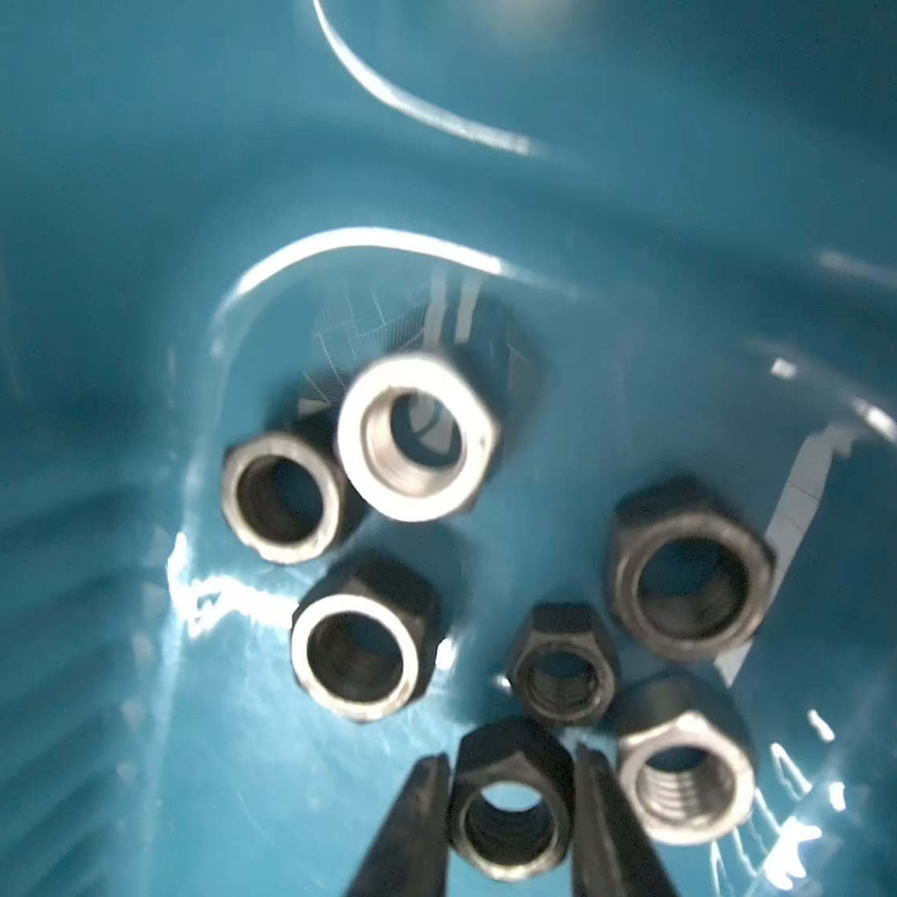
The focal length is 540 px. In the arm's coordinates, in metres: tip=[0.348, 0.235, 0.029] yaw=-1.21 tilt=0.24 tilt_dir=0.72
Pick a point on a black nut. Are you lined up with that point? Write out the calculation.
Black nut: at (512, 813)
Going straight down, the gripper lands at: (527, 730)
Gap right in the image ≈ -0.001 m
Gap up in the image ≈ -0.006 m
Image right, in the arm's axes = (cos(yaw), sin(yaw)) = (cos(-1.21), sin(-1.21)) = (0.353, -0.936)
Image up, in the arm's axes = (-sin(yaw), cos(yaw)) = (0.936, 0.353)
Move = gap right · image right + gap up · image up = -0.001 · (0.353, -0.936) + (-0.006) · (0.936, 0.353) = (-0.006, -0.001) m
New position = tip + move = (0.348, 0.235) + (-0.006, -0.001) = (0.342, 0.234) m
Length of the move = √((-0.006)² + (-0.001)²) = 0.006 m
Lined up (within 0.02 m)? 0.006 < 0.02, so yes
